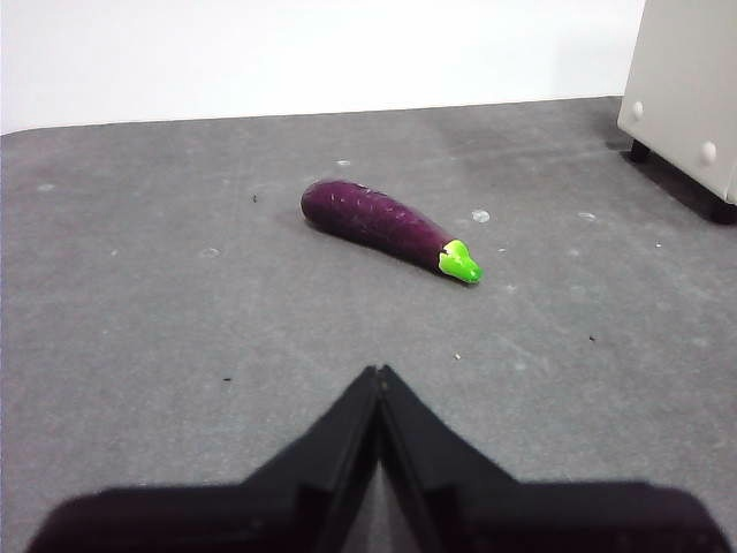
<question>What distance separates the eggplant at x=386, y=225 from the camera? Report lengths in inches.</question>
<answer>15.2 inches</answer>
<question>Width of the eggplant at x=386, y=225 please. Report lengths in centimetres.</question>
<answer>3.9 centimetres</answer>
